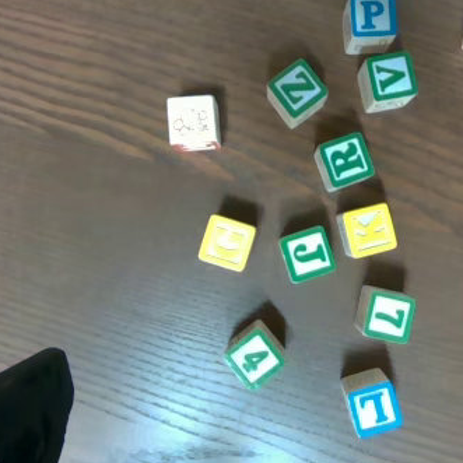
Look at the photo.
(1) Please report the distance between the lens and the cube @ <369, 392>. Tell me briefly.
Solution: The camera sees the cube @ <369, 392> at a depth of 28.9 cm.
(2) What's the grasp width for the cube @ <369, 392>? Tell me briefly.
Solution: A grasp on the cube @ <369, 392> requires a jaw opening of about 3.2 cm.
